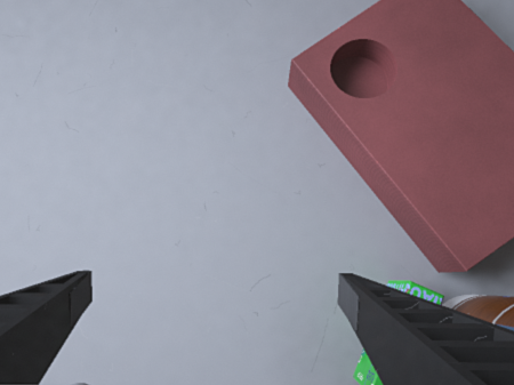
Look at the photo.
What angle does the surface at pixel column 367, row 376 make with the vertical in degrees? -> 0°
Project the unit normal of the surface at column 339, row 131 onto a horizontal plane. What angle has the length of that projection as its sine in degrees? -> 90°
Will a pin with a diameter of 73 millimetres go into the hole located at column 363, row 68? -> no
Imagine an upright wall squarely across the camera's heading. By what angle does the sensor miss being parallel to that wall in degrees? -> 78°
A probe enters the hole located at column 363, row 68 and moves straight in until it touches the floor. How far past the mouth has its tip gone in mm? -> 19 millimetres
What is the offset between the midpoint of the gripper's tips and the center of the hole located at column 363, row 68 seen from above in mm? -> 137 millimetres
